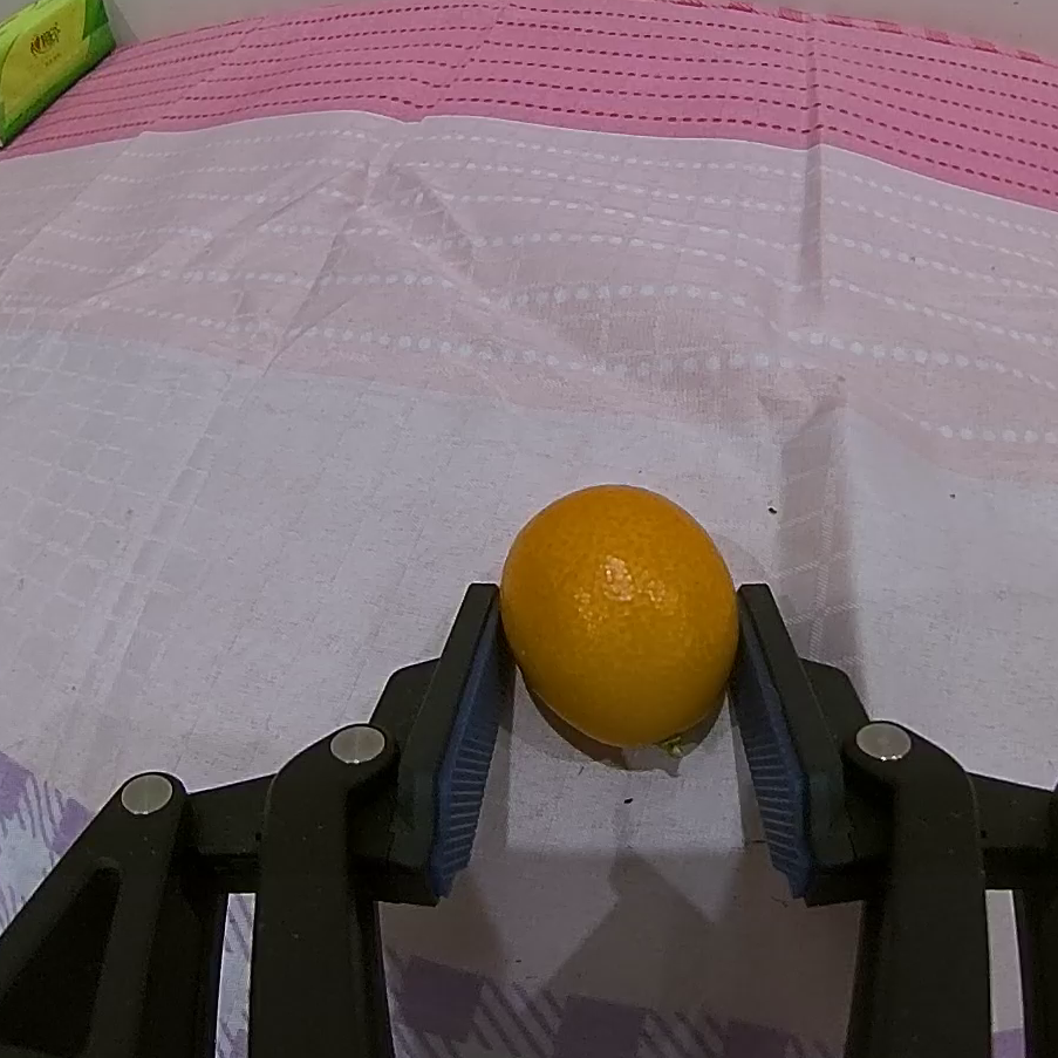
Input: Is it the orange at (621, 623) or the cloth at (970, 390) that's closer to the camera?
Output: the orange
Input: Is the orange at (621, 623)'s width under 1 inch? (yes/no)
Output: no
